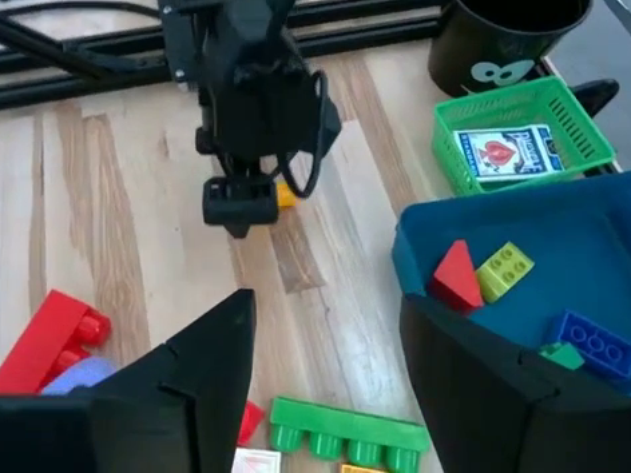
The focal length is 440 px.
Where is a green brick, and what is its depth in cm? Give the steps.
Location: (348, 430)
Edges: (269, 421), (426, 453)
Size in the image = √((426 - 269)² + (453 - 421)²) = 160 px
Physical size ≈ 12.7 cm
Distance = focal length × physical size / size in the image = 440 × 12.7 / 160 = 34.9 cm
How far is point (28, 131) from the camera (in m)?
0.483
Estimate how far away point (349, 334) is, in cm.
40.1
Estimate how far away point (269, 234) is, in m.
0.440
